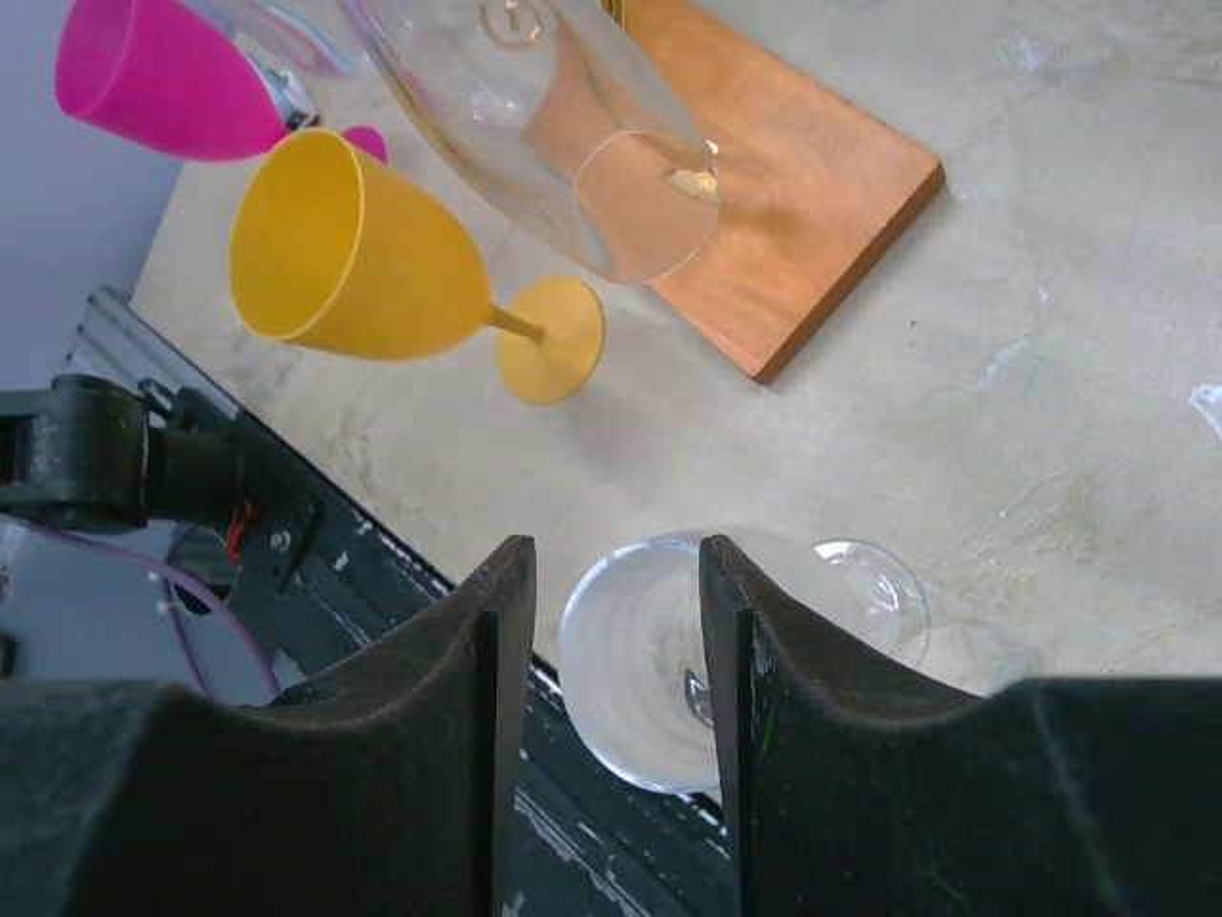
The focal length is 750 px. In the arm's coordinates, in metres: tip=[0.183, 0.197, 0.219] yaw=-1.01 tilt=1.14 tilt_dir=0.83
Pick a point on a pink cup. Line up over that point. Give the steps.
Pink cup: pixel (146, 71)
Going straight down, the gripper lands at: (863, 577)
Gap right in the picture ≈ -0.305 m
Gap up in the picture ≈ 0.259 m
Picture right, in the arm's axes = (cos(yaw), sin(yaw)) = (cos(-1.01), sin(-1.01)) = (0.532, -0.847)
Picture up, in the arm's axes = (-sin(yaw), cos(yaw)) = (0.847, 0.532)
Move = gap right × picture right + gap up × picture up = -0.305 × (0.532, -0.847) + 0.259 × (0.847, 0.532) = (0.057, 0.396) m
Goal = tip + move = (0.183, 0.197) + (0.057, 0.396) = (0.240, 0.593) m
Distance to move = √(0.057² + 0.396²) = 0.400 m
Already lined up (within 0.02 m)? 0.400 ≥ 0.02, so no
